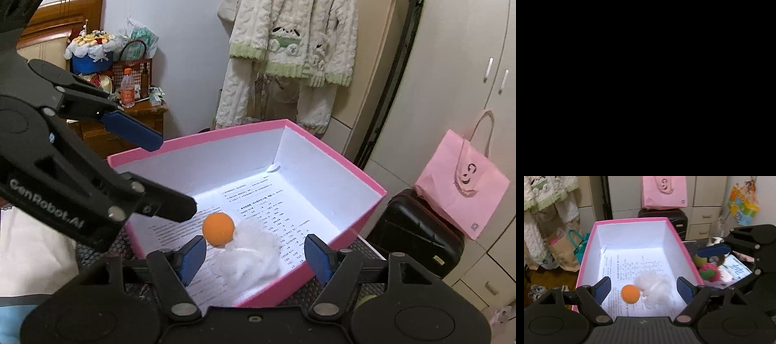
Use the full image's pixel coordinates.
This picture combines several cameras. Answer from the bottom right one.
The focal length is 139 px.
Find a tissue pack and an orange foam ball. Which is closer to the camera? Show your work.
Tissue pack: at (737, 268), depth ≈ 33.5 cm
Orange foam ball: at (630, 292), depth ≈ 27.4 cm
Depths: 27.4 < 33.5
Closer to the camera: orange foam ball
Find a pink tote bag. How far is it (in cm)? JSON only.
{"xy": [664, 189], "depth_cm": 88.3}
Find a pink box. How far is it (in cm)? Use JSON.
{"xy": [679, 241], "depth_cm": 29.5}
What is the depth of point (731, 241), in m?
0.164
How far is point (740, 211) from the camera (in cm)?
79.7
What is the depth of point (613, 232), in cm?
38.8
